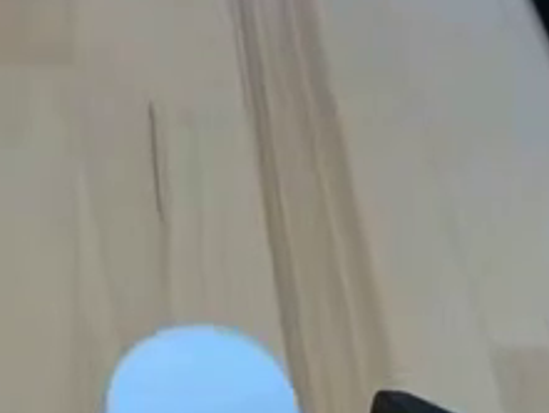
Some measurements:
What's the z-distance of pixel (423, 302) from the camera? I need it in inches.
It's about 8.0 in away.
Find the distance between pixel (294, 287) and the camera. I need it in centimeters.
Pixel (294, 287) sits about 19.7 cm away.
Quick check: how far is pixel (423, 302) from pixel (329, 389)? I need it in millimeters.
Looks like 35 mm.
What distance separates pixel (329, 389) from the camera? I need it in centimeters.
Approximately 18.2 cm.
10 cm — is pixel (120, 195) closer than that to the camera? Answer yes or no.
no
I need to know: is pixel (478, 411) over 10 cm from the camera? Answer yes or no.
yes
